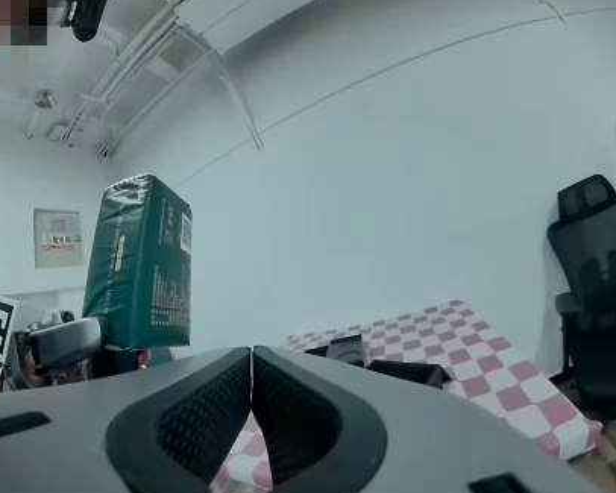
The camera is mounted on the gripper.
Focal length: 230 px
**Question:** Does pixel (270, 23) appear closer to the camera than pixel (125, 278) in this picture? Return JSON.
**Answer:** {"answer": false}

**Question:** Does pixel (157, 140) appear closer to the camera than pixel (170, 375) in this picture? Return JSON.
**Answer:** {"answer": false}

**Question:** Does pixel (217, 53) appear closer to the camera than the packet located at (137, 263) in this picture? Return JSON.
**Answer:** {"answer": false}

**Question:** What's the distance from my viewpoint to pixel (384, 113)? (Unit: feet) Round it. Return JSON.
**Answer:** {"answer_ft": 4}

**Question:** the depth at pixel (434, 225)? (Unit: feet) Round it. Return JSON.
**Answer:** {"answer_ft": 4}

